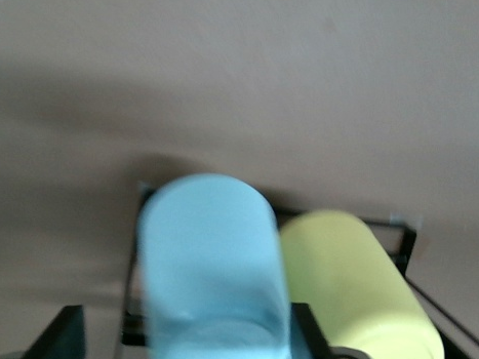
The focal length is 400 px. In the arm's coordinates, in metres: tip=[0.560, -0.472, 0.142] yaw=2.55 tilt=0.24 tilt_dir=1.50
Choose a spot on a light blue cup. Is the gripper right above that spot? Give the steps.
Light blue cup: pixel (217, 305)
Spot straight below the gripper: (188, 315)
Gap right in the image: about 0.011 m
Gap up in the image: about 0.009 m
Image right, in the arm's axes = (cos(yaw), sin(yaw)) = (cos(2.55), sin(2.55)) = (-0.830, 0.558)
Image up, in the arm's axes = (-sin(yaw), cos(yaw)) = (-0.558, -0.830)
Move = gap right * image right + gap up * image up = 0.011 * (-0.830, 0.558) + 0.009 * (-0.558, -0.830) = (-0.014, -0.001) m
Target = tip + move = (0.560, -0.472) + (-0.014, -0.001) = (0.546, -0.473) m
Distance to move = sqrt((-0.014)^2 + (-0.001)^2) = 0.014 m
Lined up (within 0.02 m)? 0.014 < 0.02, so yes
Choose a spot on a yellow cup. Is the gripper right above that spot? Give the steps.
Yellow cup: pixel (341, 273)
Spot straight below the gripper: (188, 315)
Gap right in the image: about 0.077 m
Gap up in the image: about -0.001 m
Image right, in the arm's axes = (cos(yaw), sin(yaw)) = (cos(2.55), sin(2.55)) = (-0.830, 0.558)
Image up, in the arm's axes = (-sin(yaw), cos(yaw)) = (-0.558, -0.830)
Move = gap right * image right + gap up * image up = 0.077 * (-0.830, 0.558) + (-0.001) * (-0.558, -0.830) = (-0.063, 0.044) m
Target = tip + move = (0.560, -0.472) + (-0.063, 0.044) = (0.497, -0.428) m
Distance to move = sqrt((-0.063)^2 + 0.044^2) = 0.077 m
Lined up (within 0.02 m)? 0.077 >= 0.02, so no
